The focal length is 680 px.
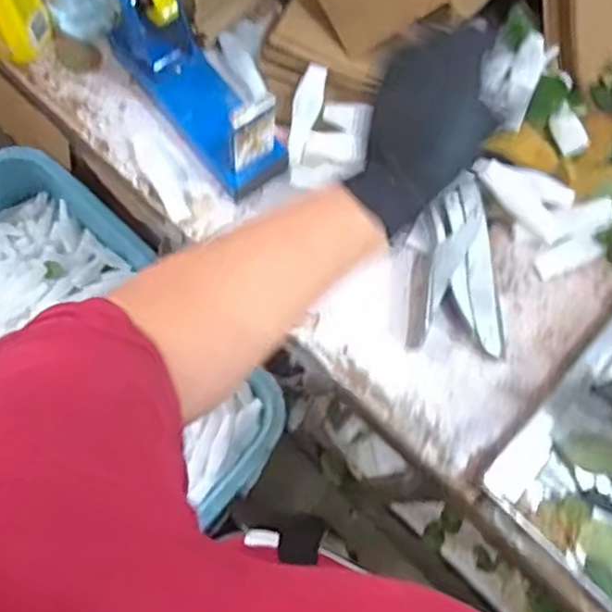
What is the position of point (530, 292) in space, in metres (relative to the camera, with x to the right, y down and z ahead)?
(0.199, -0.013, 0.616)

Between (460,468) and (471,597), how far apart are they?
66.2 centimetres

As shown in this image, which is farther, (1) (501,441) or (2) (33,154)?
(2) (33,154)

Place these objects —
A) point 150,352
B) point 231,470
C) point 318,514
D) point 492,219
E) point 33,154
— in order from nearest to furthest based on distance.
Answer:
point 150,352 → point 492,219 → point 231,470 → point 33,154 → point 318,514

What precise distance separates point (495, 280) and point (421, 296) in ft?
0.24

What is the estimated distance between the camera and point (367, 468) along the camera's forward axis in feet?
3.76

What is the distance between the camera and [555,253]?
62.0 cm

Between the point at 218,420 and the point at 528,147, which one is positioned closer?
the point at 528,147

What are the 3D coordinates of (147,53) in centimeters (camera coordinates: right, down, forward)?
(-14.5, -23.2, 60.5)

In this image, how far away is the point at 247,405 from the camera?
1.07m

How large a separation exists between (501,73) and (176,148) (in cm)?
31.2

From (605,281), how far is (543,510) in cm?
21.0

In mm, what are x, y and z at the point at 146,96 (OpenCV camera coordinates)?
(-154, -202, 640)

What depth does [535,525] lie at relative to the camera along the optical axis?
1.816ft

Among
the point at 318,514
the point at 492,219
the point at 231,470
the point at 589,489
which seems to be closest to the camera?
the point at 589,489

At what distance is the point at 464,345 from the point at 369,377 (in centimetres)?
8.6

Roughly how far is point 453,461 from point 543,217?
0.744 ft

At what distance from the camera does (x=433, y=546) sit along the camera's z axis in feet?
3.75

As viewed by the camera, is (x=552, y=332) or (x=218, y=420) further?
(x=218, y=420)

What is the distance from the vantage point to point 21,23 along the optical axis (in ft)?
2.00

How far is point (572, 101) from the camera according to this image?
626 millimetres

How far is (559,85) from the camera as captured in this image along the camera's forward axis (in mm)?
624

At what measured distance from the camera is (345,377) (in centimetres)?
58.4
